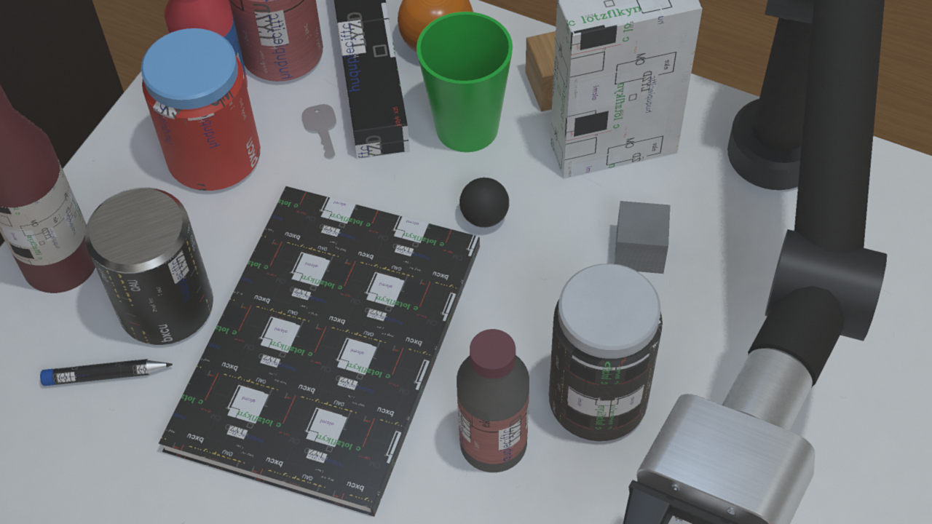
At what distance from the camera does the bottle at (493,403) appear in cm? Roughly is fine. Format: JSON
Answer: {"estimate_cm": 92}
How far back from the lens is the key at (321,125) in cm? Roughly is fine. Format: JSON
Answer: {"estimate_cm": 118}
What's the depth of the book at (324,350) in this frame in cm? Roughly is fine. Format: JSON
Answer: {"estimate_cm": 104}
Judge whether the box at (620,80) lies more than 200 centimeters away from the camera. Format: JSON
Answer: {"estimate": false}
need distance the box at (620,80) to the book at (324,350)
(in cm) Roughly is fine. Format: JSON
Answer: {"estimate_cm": 30}
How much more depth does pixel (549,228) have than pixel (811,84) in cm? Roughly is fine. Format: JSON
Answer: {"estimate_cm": 23}
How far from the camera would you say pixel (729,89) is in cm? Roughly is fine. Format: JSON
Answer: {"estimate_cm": 119}
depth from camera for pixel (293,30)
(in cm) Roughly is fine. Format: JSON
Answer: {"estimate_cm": 116}
